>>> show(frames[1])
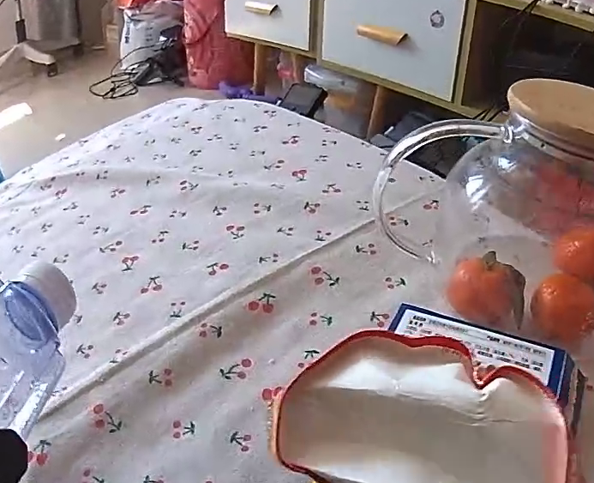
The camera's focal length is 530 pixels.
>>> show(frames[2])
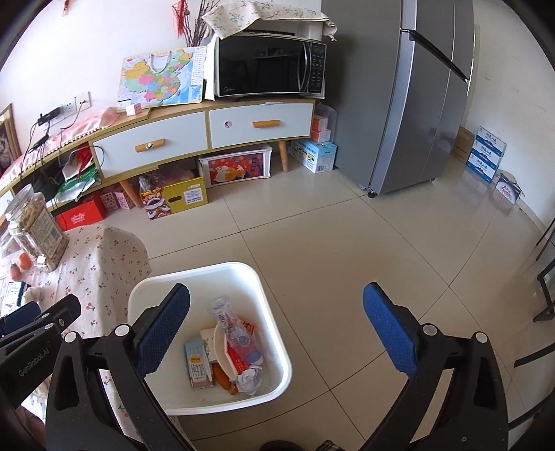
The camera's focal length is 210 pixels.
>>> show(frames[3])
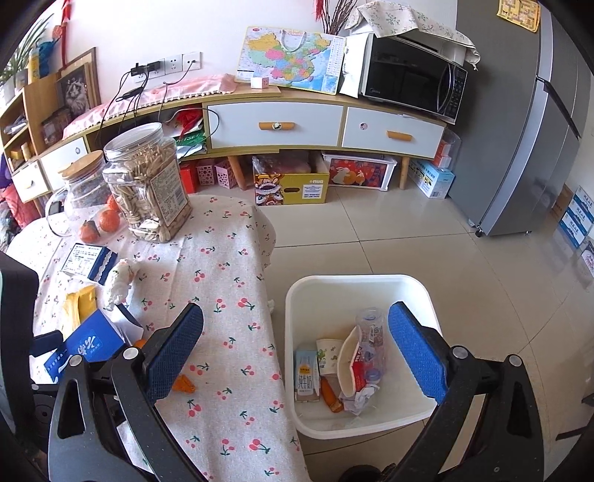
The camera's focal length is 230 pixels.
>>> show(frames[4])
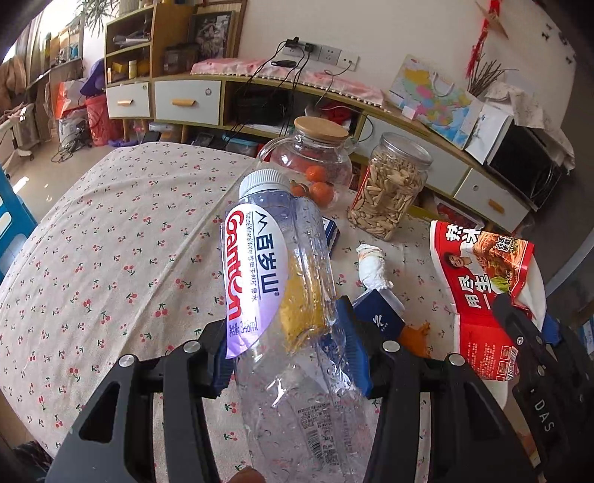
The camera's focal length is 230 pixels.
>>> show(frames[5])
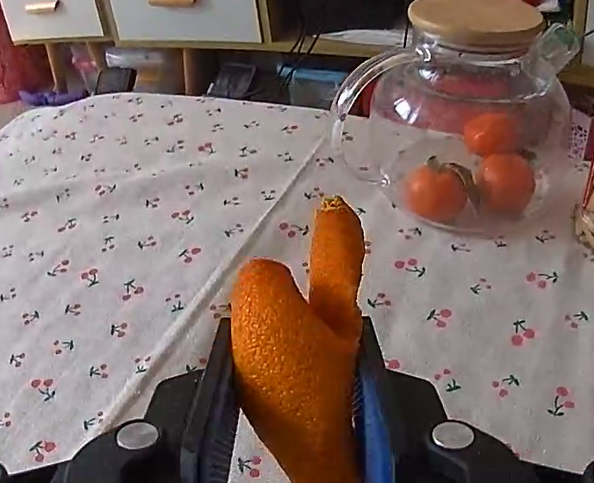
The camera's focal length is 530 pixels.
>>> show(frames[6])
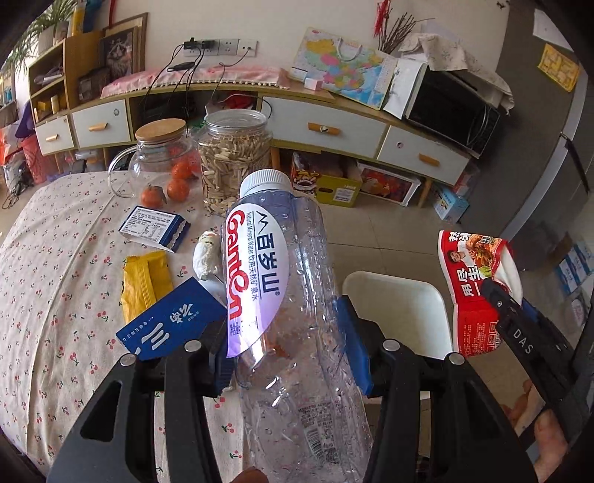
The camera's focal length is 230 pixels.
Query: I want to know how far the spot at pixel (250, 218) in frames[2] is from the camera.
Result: 824 mm
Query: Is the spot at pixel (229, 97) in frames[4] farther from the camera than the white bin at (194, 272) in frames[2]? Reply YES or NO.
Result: YES
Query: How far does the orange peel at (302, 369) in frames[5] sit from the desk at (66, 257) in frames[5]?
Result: 294 mm
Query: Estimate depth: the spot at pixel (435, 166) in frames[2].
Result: 1054 mm
